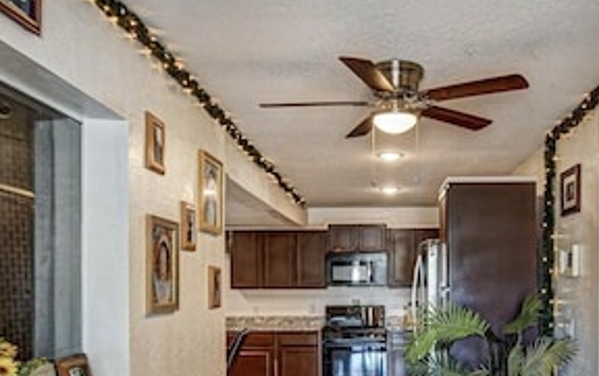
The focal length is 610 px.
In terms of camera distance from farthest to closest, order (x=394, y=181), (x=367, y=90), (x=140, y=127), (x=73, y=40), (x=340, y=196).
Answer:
(x=340, y=196) → (x=394, y=181) → (x=367, y=90) → (x=140, y=127) → (x=73, y=40)

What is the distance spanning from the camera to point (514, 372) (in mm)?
3307

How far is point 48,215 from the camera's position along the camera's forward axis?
7.65ft

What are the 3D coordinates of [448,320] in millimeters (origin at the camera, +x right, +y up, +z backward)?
(890, -791, -3497)

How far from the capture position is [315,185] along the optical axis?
6.32 metres

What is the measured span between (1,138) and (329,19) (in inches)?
47.2

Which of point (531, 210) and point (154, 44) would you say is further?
point (531, 210)

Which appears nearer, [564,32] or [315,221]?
[564,32]

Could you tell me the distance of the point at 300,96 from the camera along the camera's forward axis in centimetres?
340

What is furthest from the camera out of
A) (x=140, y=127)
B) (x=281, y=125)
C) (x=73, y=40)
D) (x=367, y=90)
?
(x=281, y=125)

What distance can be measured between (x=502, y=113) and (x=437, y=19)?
4.59ft

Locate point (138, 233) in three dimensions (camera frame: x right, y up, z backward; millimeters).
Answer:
(-608, -189, -2474)

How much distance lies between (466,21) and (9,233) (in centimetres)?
177

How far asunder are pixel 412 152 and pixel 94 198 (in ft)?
8.99

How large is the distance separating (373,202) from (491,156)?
8.91 ft

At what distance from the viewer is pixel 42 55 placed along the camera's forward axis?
6.44 ft

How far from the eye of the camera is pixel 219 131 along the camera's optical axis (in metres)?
3.76

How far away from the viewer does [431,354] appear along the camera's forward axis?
375 centimetres

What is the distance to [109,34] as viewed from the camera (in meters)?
2.39

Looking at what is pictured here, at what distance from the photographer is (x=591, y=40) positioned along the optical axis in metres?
2.52

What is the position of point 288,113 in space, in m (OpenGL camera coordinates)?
(-0.04, 0.41, -3.67)

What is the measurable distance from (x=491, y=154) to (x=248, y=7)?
2939mm

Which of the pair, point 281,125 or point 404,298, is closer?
point 281,125
